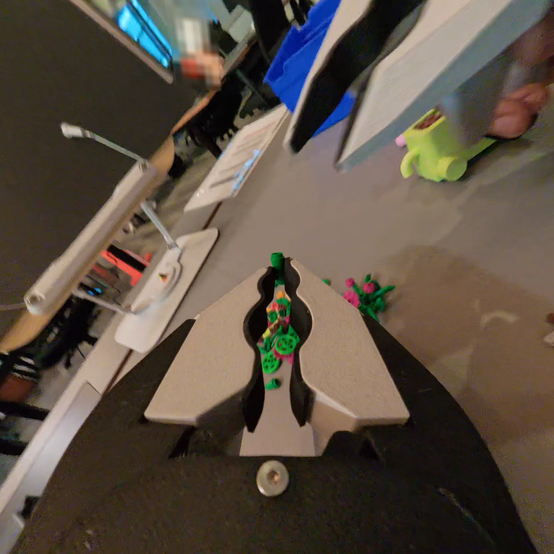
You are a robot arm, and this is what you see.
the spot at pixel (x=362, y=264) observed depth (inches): 9.0
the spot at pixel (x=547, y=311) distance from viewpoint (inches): 5.4
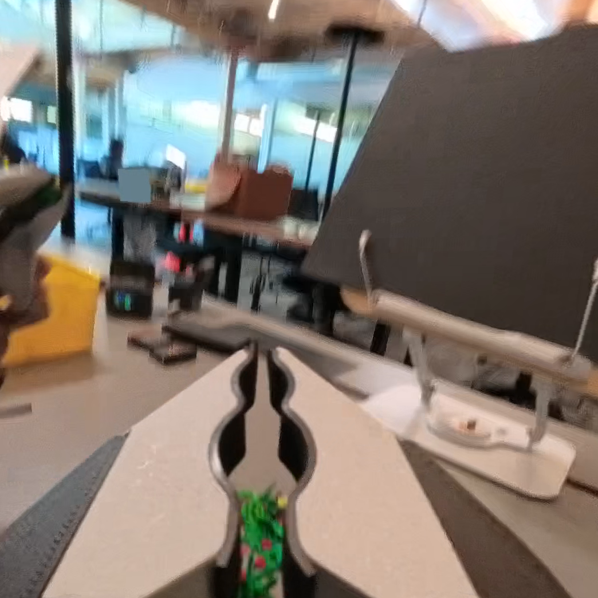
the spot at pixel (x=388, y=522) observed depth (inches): 2.8
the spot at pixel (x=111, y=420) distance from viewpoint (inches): 17.1
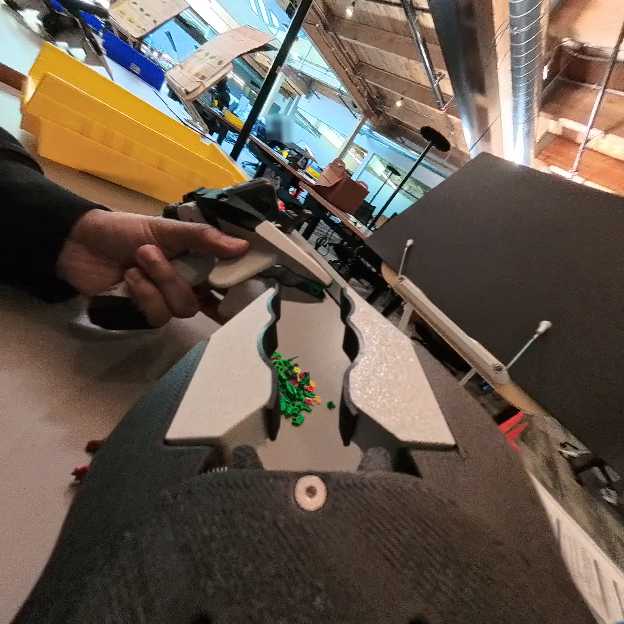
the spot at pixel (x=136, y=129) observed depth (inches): 14.6
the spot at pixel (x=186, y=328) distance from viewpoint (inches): 10.7
